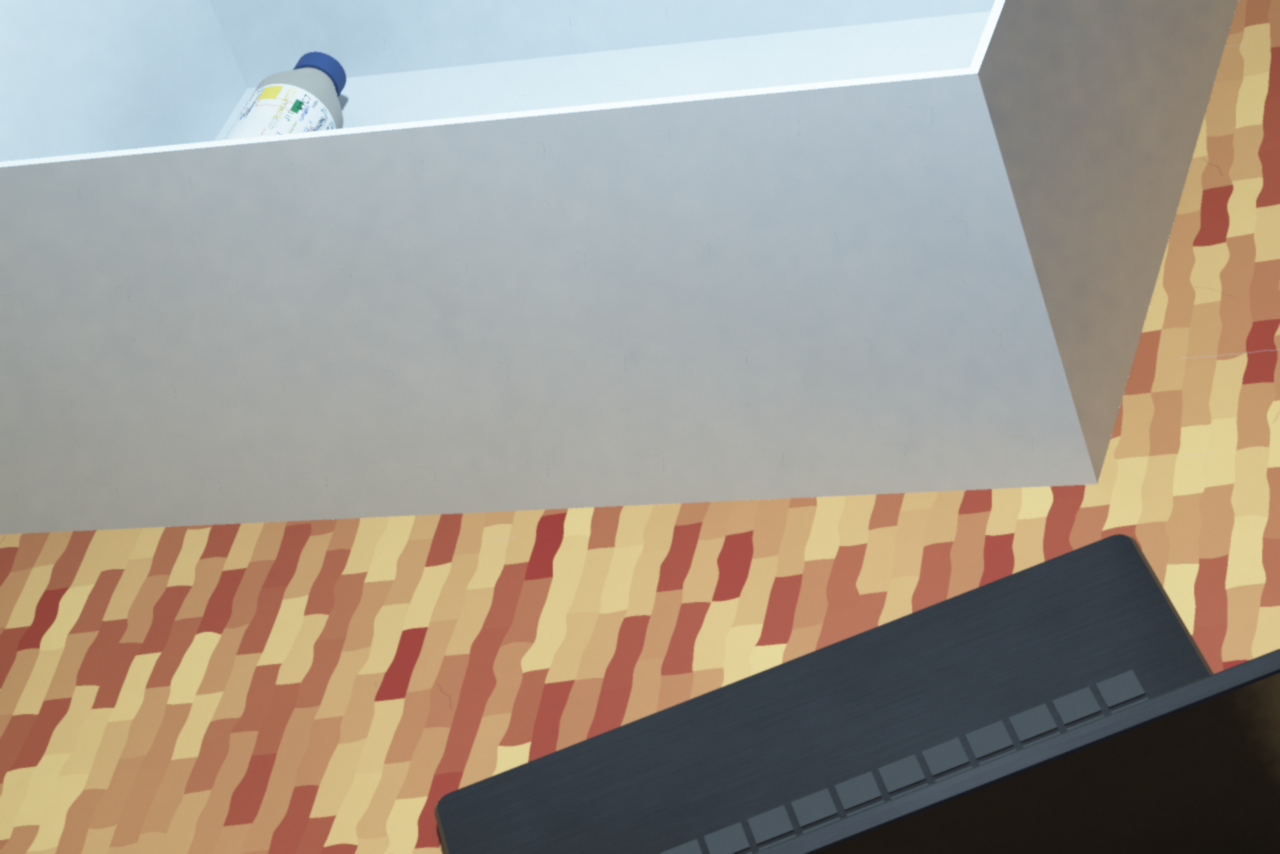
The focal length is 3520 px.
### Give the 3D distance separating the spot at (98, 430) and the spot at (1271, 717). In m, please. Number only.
0.72

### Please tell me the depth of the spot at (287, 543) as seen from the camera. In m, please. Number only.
1.71

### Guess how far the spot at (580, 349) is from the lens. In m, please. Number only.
1.59

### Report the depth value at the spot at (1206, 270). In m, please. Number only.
1.65

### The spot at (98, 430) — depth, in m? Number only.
1.72

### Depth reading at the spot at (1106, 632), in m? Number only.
1.46

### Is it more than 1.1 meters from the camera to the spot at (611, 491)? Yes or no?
yes

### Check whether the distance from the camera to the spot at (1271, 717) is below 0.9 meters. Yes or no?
no

